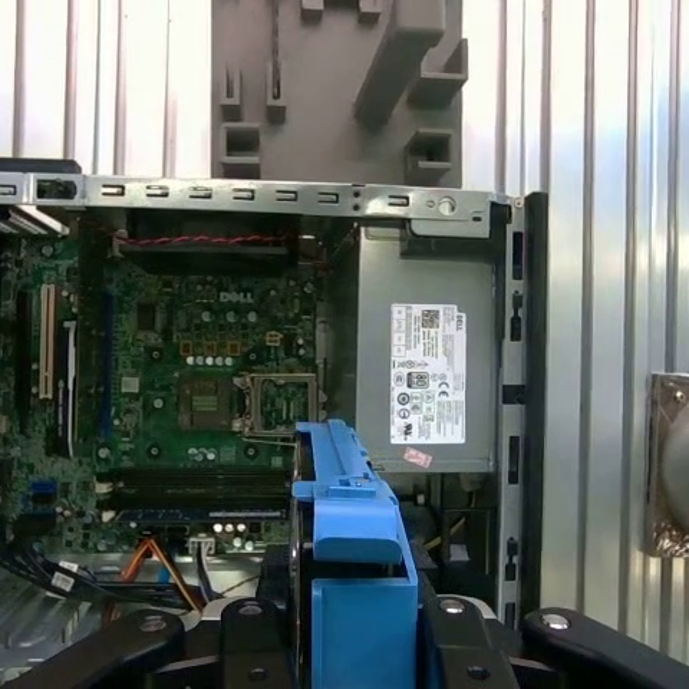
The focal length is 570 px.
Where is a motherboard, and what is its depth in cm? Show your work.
Position in the image: (158, 388)
Edge pixels: (0, 388), (319, 402)
Apparent size = sqrt((319 - 0)^2 + (402 - 388)^2) = 319 px
True size ≈ 24.4 cm
Distance from the camera = focal length * true size / apparent size = 570 * 24.4 / 319 = 43.6 cm
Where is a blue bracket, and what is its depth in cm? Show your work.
Position in the image: (362, 616)
Edge pixels: (314, 560), (410, 550)
Apparent size = sqrt((410 - 314)^2 + (560 - 550)^2) = 97 px
True size ≈ 2.1 cm
Distance from the camera = focal length * true size / apparent size = 570 * 2.1 / 97 = 12.3 cm
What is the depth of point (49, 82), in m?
0.46
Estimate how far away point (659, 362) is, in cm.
49.7
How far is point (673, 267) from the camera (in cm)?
49.8
